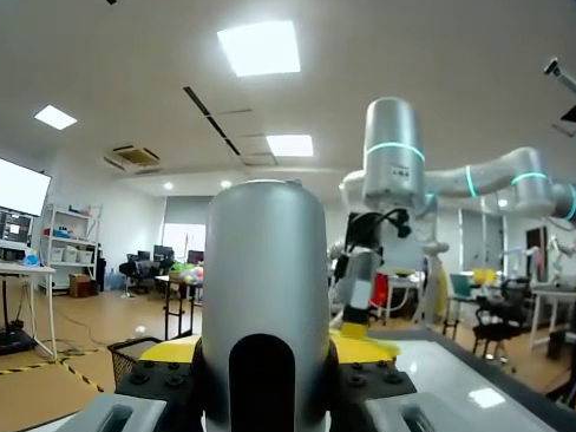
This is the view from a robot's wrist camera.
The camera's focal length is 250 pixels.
[request] Find how much deeper the point at (375, 316) is than the point at (154, 36) in this image. [feet] Roughly is fine. Format: JSON
[reply] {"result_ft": 9}
[request] In this image, which is closer: the point at (216, 65) or the point at (106, 202)? Format: JSON
[reply] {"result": "point at (216, 65)"}
[request] From this vantage point, how far off is the point at (288, 32) (feet)? Roughly is fine. Format: JSON
[reply] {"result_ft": 5}
[request] Looking at this photo, what's the depth of the point at (262, 108) (feet)? Roughly is fine. Format: JSON
[reply] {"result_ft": 9}
[request] Can you tell if the point at (471, 335) is more than 5 feet away from the camera? Format: JSON
[reply] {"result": true}
[request] I'm wondering how far the point at (106, 202) is from the point at (216, 65). [feet] Roughly is fine. Format: JSON
[reply] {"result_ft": 13}
